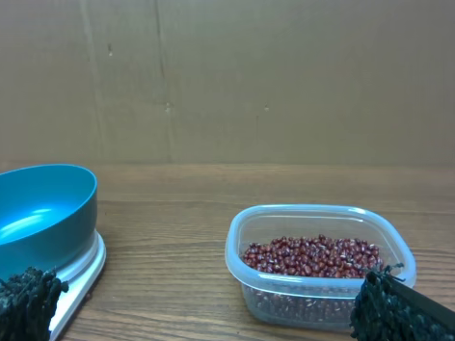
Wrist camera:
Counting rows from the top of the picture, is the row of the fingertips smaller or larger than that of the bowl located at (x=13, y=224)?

larger

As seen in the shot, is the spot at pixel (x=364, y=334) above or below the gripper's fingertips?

below

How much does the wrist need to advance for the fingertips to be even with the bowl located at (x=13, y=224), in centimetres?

around 25 cm

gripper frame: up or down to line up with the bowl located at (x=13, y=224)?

down

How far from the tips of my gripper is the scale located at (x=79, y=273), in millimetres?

around 284 mm

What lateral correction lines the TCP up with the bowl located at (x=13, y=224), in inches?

10 in to the left

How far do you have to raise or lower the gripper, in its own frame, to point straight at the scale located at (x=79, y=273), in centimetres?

16 cm down

